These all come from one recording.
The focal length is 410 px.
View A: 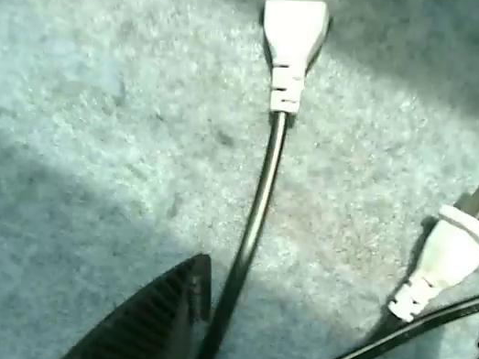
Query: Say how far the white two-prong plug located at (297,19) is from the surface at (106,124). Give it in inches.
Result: 2.8 in
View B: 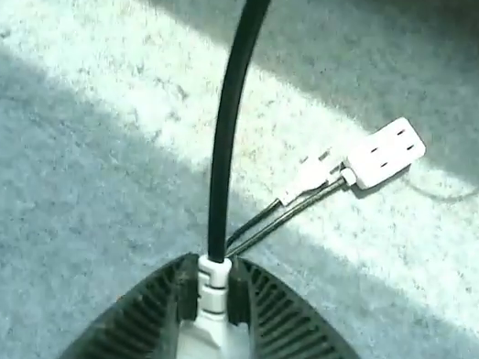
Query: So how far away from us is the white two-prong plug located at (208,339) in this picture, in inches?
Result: 4.9 in
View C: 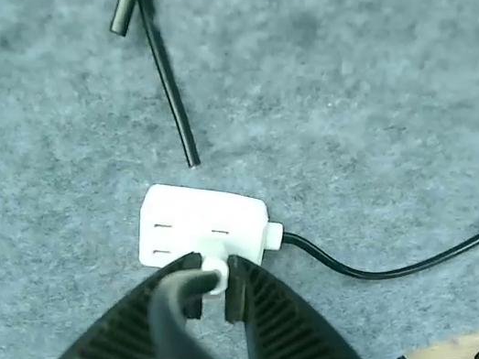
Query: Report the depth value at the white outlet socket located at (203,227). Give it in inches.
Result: 6.1 in
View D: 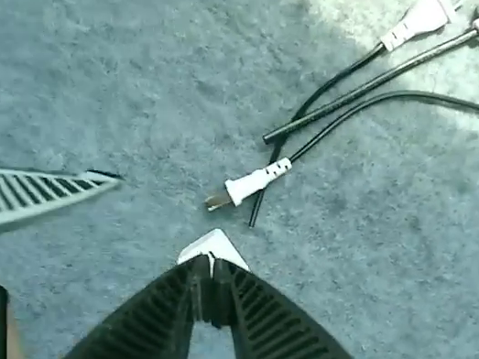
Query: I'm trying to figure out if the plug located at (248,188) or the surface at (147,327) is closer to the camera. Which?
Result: the surface at (147,327)
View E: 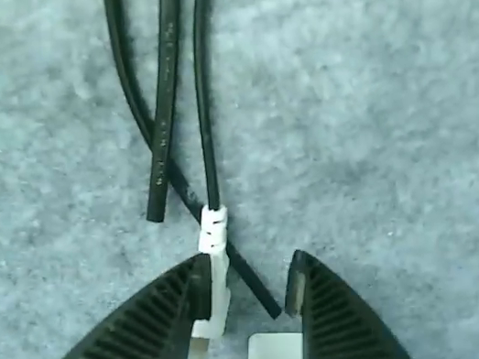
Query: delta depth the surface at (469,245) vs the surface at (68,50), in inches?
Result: 1.0 in
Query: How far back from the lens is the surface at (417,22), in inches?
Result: 4.3 in
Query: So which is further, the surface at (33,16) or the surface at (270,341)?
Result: the surface at (270,341)
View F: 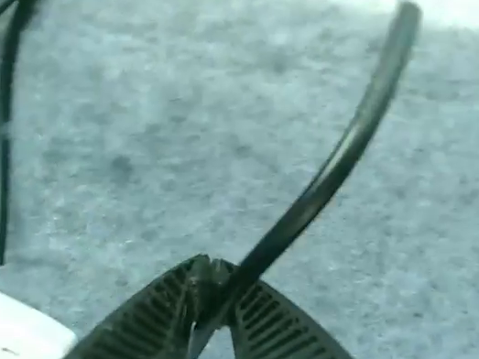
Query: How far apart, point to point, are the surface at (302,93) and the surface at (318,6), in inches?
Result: 1.4 in
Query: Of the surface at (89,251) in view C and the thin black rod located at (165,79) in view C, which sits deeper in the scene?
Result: the surface at (89,251) in view C
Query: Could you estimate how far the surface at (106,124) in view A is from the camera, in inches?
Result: 5.5 in
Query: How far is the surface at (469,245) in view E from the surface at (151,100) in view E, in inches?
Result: 4.4 in
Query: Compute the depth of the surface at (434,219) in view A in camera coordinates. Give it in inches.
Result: 5.4 in
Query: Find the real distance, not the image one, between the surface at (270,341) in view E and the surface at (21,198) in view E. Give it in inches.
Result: 3.8 in
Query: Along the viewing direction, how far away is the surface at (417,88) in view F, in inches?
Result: 6.7 in
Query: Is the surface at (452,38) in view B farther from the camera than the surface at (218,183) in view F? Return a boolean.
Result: true
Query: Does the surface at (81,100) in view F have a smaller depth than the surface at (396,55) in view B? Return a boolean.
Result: true
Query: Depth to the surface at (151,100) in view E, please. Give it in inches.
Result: 4.7 in
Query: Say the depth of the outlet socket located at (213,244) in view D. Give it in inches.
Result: 9.4 in
